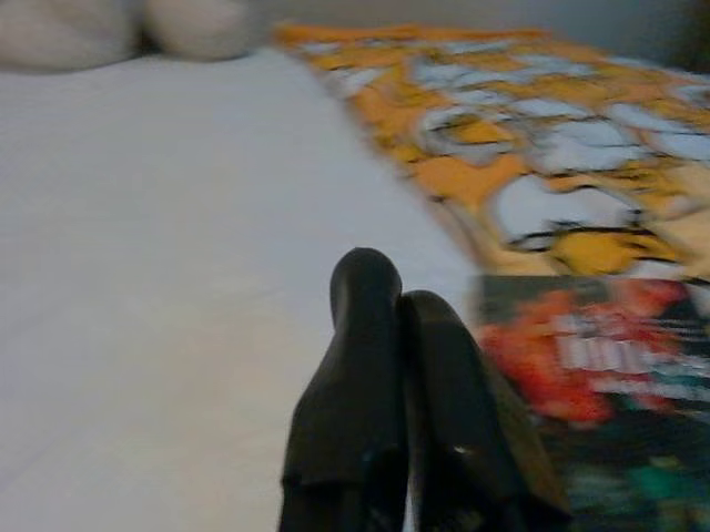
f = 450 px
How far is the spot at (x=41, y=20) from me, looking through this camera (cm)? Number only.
80.8
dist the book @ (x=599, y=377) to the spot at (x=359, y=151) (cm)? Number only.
38.1
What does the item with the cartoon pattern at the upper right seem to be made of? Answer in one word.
Fabric
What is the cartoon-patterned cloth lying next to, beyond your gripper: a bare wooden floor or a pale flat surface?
a pale flat surface
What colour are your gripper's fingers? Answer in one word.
Black
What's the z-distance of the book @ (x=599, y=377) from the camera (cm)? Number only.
25.5
